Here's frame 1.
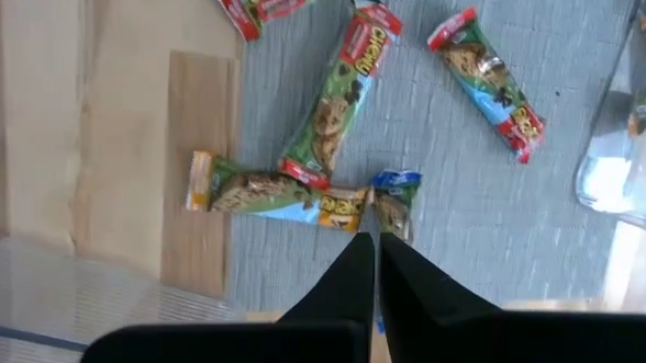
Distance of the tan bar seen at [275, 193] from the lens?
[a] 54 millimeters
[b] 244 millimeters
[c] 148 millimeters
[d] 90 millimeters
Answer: [b]
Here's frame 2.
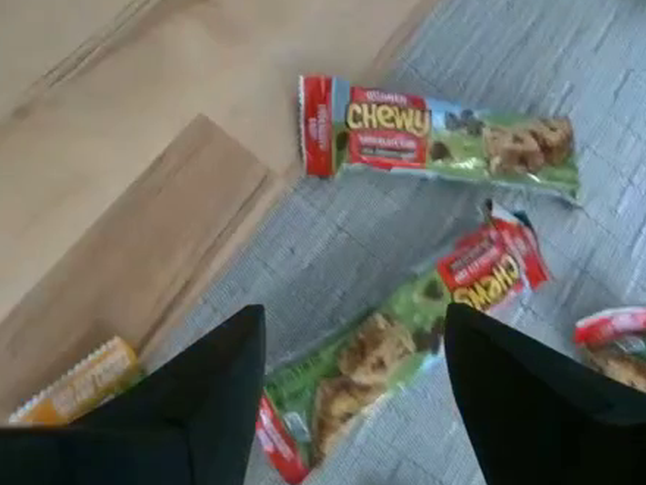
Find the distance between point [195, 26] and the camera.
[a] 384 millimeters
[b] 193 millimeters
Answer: [b]
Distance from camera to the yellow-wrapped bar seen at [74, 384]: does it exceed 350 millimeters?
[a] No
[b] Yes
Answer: [a]
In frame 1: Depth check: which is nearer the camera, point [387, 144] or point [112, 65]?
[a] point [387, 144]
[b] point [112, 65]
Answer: [b]
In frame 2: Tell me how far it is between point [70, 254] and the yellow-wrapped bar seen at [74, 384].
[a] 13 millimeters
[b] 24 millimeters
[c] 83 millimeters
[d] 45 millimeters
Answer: [d]
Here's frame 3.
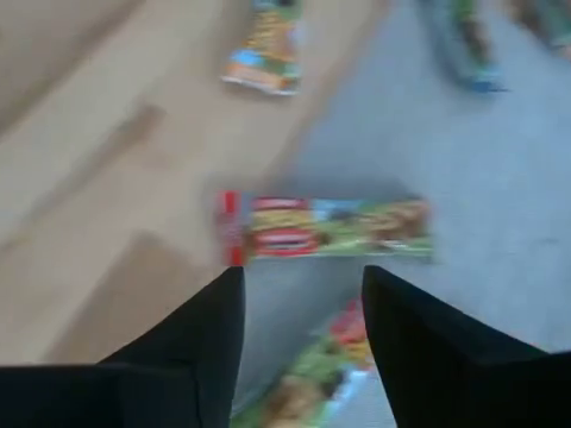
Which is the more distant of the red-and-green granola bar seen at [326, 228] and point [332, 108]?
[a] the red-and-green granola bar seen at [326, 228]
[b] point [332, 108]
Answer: [b]
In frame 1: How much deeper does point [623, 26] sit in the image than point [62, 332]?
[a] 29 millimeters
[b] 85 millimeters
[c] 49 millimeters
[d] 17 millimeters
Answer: [c]
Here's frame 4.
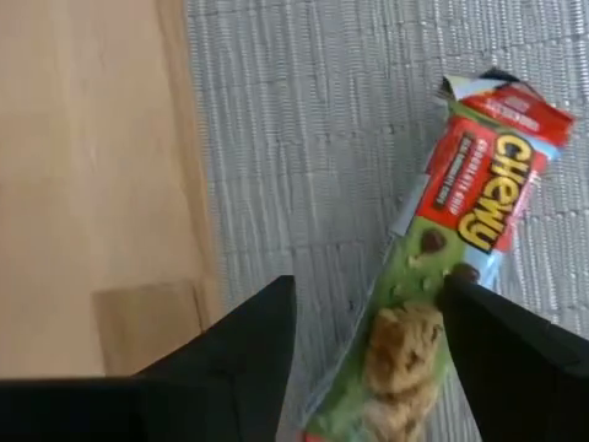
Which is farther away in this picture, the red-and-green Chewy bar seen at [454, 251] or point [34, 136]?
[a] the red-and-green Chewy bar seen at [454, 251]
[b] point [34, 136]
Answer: [b]
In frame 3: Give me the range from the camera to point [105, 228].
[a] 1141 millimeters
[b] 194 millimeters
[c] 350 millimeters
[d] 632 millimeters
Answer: [b]
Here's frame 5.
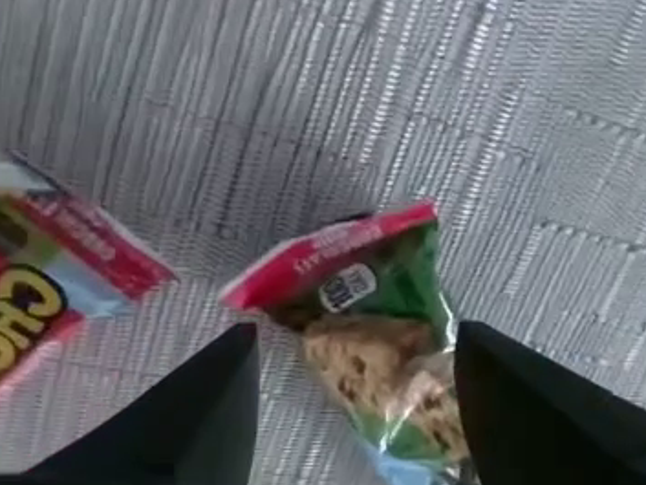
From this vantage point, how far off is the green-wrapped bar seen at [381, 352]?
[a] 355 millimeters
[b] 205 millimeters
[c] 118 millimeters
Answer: [c]
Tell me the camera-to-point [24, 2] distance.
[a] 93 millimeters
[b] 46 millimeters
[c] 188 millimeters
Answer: [a]
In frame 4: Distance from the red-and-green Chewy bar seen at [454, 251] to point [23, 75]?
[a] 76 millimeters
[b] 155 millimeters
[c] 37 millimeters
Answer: [b]
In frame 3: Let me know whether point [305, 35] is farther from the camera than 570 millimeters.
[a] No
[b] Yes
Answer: [a]
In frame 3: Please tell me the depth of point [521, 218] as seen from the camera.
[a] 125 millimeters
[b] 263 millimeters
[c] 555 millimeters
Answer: [b]
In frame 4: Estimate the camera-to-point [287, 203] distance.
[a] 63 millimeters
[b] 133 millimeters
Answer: [b]
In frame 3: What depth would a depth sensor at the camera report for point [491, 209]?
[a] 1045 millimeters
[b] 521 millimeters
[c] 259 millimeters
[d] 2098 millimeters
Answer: [c]
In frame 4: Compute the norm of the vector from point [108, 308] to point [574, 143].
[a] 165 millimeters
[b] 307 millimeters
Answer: [a]
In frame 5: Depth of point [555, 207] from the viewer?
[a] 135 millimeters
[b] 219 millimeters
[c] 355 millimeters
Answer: [a]
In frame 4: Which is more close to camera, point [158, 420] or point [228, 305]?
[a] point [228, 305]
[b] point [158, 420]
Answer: [b]
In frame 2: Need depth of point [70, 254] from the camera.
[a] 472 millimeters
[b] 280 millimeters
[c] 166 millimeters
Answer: [c]
